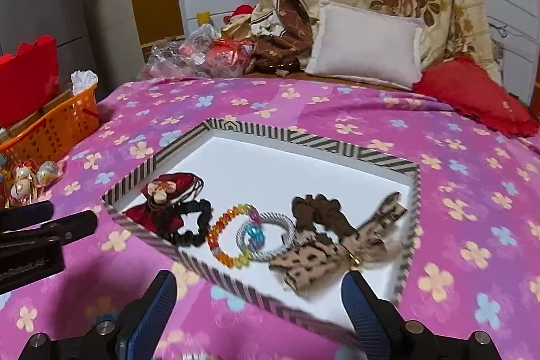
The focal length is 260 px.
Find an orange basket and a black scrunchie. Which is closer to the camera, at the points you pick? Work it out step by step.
Orange basket: at (72, 120), depth ≈ 49.6 cm
Black scrunchie: at (188, 241), depth ≈ 25.7 cm
Depths: 25.7 < 49.6
Answer: black scrunchie
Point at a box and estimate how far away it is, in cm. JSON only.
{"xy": [258, 165], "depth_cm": 35.4}
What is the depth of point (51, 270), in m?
0.11
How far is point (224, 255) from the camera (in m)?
0.24
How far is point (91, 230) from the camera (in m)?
0.17
